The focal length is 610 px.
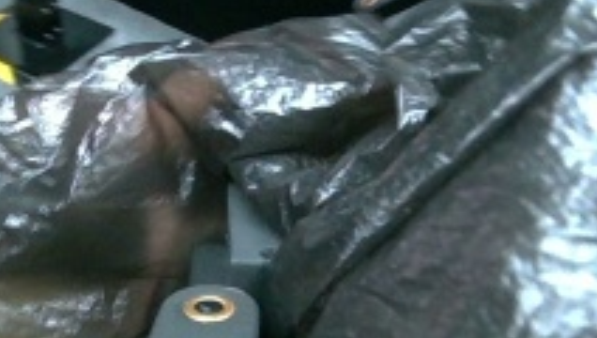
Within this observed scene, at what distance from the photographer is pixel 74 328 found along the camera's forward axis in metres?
0.10

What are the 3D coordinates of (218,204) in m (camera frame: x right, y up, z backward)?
(-0.015, -0.006, -0.111)

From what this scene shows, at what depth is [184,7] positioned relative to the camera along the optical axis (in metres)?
1.53

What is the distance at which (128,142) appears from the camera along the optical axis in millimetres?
108

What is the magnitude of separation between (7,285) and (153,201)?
0.03m

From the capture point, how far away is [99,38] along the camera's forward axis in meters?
1.59

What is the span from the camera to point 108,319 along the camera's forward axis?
0.10 metres

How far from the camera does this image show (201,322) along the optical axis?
72 mm

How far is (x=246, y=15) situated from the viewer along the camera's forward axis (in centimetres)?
144.0

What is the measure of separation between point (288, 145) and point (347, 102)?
0.01 m

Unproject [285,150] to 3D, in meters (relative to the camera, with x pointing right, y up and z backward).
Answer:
(-0.002, 0.003, -0.103)

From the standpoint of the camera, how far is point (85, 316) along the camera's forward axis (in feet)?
0.34

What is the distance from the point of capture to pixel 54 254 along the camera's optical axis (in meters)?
0.10

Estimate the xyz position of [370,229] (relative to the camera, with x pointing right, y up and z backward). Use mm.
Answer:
(8, -7, -74)
